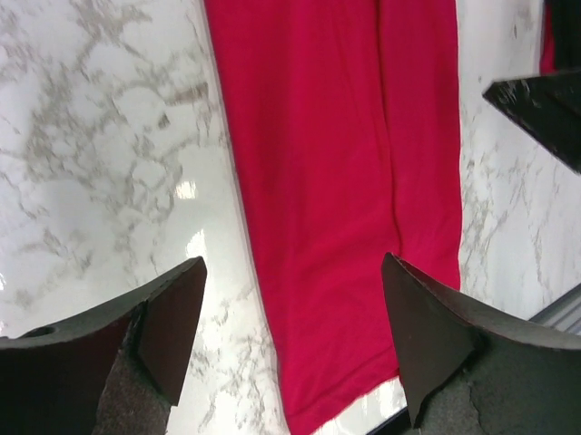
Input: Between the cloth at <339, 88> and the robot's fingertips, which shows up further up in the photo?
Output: The cloth at <339, 88>
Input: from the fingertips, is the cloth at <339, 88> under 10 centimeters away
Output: No
